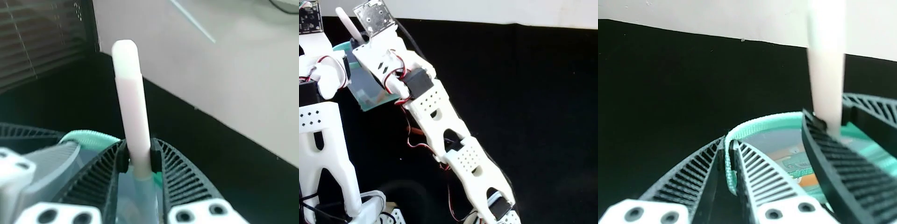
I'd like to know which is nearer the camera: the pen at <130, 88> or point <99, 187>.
It looks like point <99, 187> is nearer.
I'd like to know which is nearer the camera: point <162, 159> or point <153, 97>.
It looks like point <162, 159> is nearer.
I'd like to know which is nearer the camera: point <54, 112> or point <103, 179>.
It looks like point <103, 179> is nearer.
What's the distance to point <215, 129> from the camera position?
Estimated at 41.4cm.
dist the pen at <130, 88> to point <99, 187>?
I get 5.1cm.
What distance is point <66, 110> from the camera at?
Around 44.9cm.
